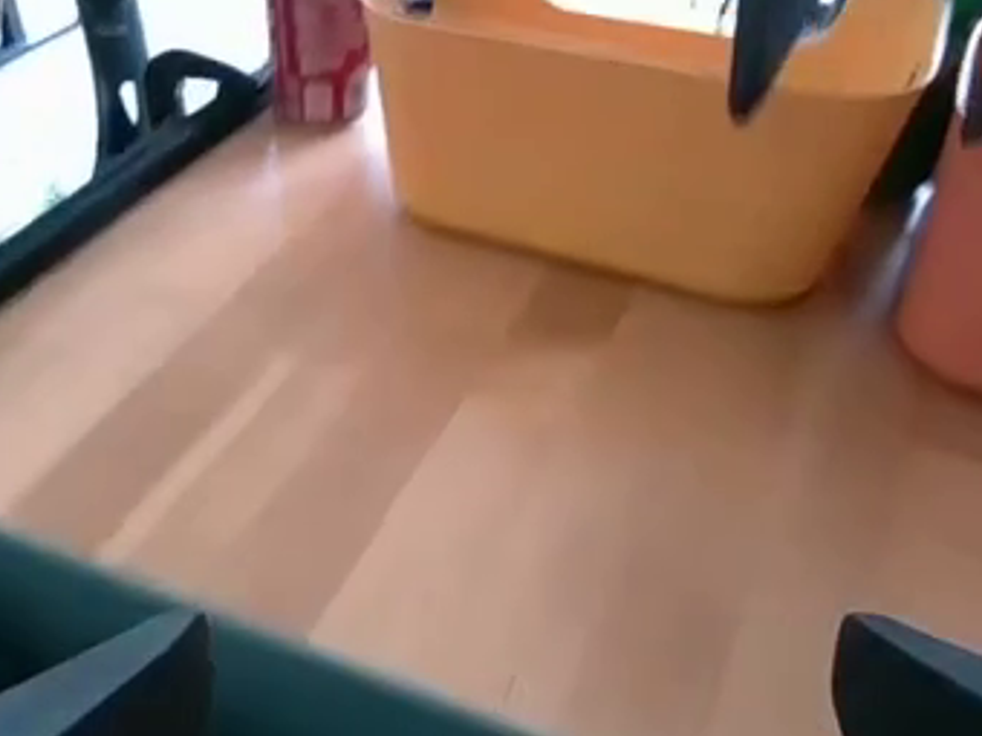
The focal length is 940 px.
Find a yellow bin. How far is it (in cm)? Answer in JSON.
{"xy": [570, 151], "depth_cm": 46.3}
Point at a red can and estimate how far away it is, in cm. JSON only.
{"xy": [301, 67], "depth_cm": 59.8}
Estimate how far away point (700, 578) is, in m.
0.359
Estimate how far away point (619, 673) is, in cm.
32.9
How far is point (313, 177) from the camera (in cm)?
58.1
